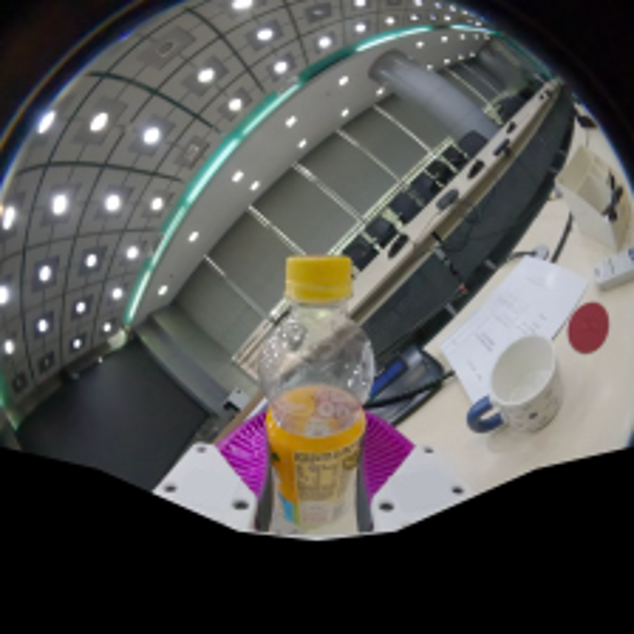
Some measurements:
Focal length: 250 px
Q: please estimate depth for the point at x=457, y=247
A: 1.62 metres
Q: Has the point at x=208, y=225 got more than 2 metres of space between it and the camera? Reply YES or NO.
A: YES
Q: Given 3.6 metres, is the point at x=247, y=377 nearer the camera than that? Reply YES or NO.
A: NO
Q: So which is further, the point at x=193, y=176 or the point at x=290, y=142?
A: the point at x=290, y=142
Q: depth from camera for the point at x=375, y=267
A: 1.96 metres
